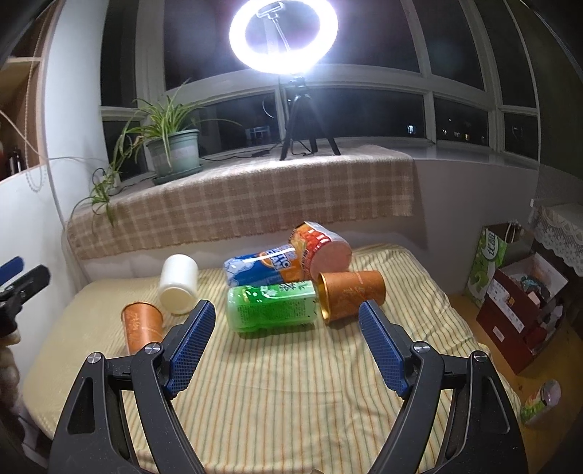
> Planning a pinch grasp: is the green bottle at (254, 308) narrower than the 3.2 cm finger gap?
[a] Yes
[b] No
[b] No
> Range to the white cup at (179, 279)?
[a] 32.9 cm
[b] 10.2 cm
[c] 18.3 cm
[a] 32.9 cm
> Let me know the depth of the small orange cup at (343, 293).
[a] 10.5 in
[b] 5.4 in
[a] 10.5 in
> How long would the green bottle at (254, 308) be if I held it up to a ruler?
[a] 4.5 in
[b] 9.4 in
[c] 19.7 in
[a] 4.5 in
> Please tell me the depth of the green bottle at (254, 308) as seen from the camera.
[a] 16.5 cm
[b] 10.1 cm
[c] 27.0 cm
[c] 27.0 cm
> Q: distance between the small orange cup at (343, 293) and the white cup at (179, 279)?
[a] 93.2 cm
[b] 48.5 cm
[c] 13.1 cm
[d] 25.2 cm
[d] 25.2 cm
